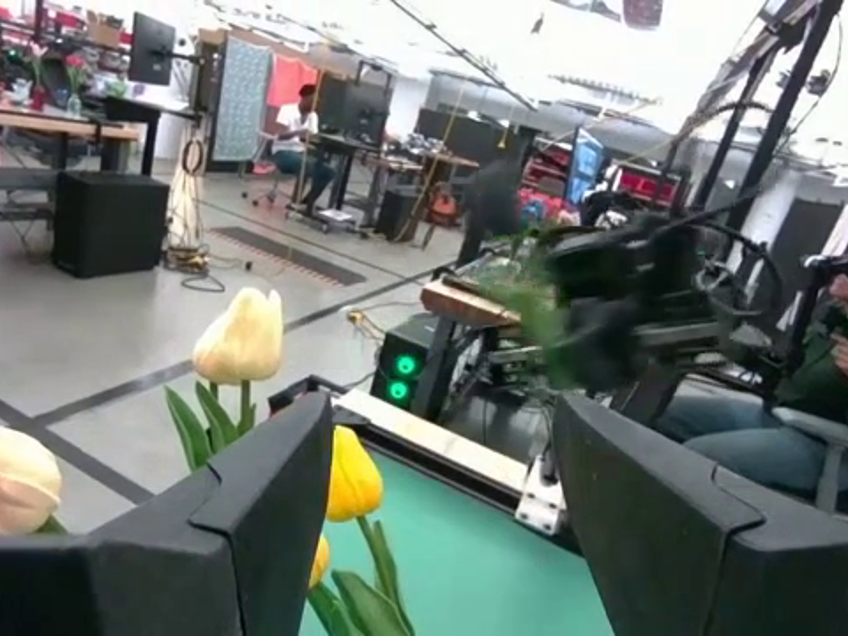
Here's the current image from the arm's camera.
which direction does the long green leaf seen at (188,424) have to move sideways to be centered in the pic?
Right

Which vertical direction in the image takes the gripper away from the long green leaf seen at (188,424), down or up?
Up

